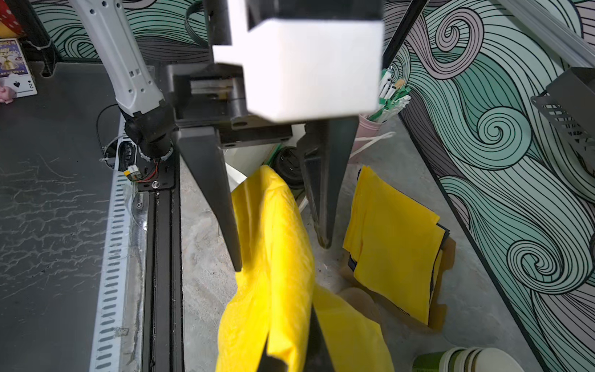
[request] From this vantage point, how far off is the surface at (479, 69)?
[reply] approx. 0.633 m
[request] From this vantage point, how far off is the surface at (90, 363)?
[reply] approx. 0.379 m
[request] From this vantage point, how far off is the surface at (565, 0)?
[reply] approx. 0.468 m
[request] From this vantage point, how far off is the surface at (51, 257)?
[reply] approx. 0.424 m
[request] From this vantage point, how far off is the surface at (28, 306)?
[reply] approx. 0.389 m
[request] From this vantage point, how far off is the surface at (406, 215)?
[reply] approx. 0.573 m
